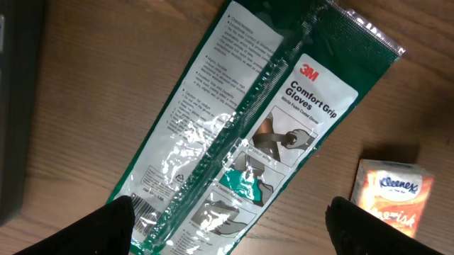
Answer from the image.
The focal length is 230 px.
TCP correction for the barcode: left by 0.079 meters, down by 0.103 meters
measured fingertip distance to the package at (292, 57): 0.132 meters
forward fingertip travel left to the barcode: 0.093 meters
